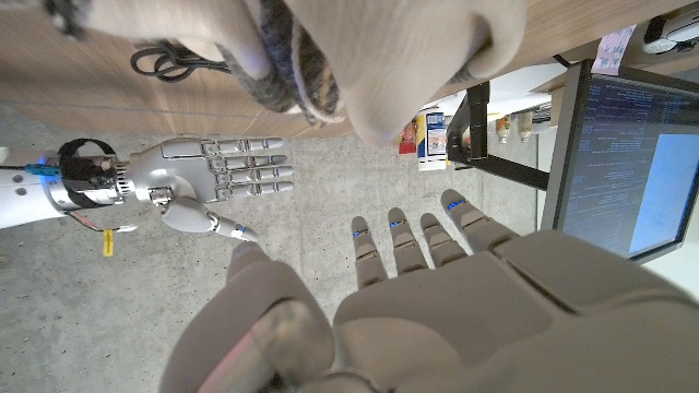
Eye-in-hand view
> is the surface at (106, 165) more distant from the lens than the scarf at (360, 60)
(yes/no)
yes
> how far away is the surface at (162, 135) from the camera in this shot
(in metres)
0.675 metres or so.
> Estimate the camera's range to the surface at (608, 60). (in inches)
Looks like 14.3 inches.
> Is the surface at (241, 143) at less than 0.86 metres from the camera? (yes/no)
yes
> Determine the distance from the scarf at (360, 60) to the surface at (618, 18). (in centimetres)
approx 40.7 centimetres
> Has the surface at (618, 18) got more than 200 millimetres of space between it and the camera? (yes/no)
yes
